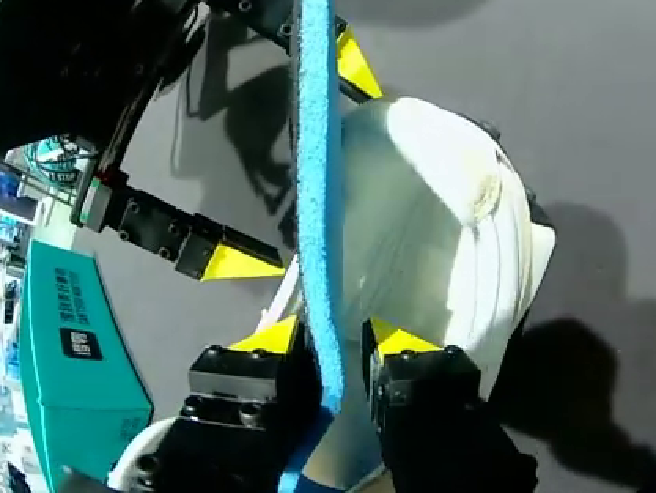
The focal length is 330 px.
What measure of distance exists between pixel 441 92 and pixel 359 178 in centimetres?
14.1

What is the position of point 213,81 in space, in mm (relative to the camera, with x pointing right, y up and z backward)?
(-158, 215, -389)

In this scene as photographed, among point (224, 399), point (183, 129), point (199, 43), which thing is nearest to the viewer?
point (224, 399)

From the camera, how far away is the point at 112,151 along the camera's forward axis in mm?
118

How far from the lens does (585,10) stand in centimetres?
13.7

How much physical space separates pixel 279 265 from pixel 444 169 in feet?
0.291

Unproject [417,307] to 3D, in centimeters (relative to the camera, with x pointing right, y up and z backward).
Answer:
(3.1, -2.2, -11.4)

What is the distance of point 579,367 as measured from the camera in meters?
0.124

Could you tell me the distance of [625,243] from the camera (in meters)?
0.120

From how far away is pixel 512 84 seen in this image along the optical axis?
0.554 ft

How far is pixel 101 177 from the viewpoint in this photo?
119 mm

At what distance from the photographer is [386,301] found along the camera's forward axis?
0.375 ft

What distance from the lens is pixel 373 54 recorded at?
0.239m

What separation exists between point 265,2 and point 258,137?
0.641ft

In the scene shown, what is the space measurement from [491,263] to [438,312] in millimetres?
26

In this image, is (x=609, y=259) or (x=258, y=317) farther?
(x=258, y=317)

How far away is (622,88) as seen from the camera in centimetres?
12.4

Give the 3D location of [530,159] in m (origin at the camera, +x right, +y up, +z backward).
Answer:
(0.114, 0.045, -0.158)

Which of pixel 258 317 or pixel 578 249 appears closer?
pixel 578 249

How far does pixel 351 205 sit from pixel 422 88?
0.497ft

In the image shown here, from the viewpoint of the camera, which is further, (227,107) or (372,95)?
(227,107)

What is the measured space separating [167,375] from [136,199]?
266mm

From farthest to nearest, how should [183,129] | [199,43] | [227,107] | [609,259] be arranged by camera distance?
[199,43] > [183,129] > [227,107] > [609,259]
